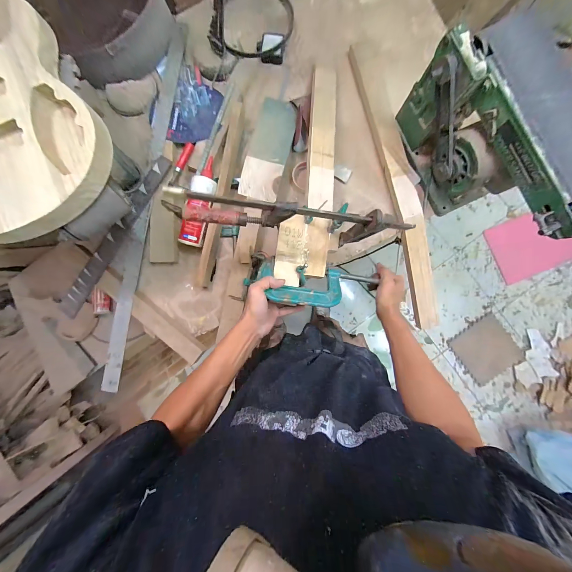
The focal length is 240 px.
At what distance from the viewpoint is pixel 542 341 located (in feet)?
4.266

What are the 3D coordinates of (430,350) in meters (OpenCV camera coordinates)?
(0.794, 0.355, 1.343)

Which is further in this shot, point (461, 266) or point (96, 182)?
point (461, 266)

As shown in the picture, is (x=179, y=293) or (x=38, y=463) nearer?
(x=179, y=293)

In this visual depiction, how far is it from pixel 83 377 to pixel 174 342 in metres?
0.734

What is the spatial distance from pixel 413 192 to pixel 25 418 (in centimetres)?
172.4

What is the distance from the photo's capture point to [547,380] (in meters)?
1.282

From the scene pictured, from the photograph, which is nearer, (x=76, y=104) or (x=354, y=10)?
(x=76, y=104)

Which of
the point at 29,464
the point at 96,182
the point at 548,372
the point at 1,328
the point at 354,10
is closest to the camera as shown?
the point at 96,182

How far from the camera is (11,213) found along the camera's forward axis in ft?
1.298

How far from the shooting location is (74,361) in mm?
1055

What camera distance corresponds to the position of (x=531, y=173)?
433mm

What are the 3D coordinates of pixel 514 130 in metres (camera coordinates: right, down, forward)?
(0.404, -0.276, 0.431)

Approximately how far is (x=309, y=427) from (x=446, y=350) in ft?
4.577

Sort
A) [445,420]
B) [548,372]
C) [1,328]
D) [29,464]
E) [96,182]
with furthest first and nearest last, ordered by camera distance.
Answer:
[548,372]
[1,328]
[29,464]
[96,182]
[445,420]

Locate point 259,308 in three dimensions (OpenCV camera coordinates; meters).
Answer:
(-0.048, 0.041, 0.441)

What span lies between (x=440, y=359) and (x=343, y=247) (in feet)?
3.501

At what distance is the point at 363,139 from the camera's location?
679 mm

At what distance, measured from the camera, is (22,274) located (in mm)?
1091

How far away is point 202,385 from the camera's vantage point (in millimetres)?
380

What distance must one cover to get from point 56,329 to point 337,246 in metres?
1.270

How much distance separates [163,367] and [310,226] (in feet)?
4.270

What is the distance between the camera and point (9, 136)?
0.414m
